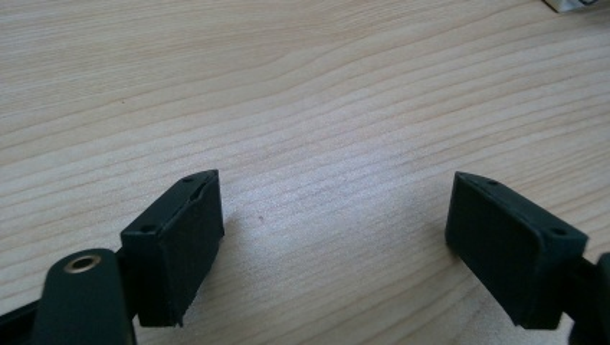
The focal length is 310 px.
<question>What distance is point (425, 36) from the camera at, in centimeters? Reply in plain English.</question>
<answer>The image puts point (425, 36) at a depth of 15.5 cm.</answer>
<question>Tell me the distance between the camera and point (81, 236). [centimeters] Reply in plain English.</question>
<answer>The camera is separated from point (81, 236) by 10.5 cm.</answer>
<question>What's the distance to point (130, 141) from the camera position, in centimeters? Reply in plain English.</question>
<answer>The distance between the camera and point (130, 141) comes out to 12.4 cm.</answer>
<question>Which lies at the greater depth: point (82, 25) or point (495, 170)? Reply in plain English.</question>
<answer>Depth comparison of point (82, 25) and point (495, 170): the farther is point (82, 25).</answer>
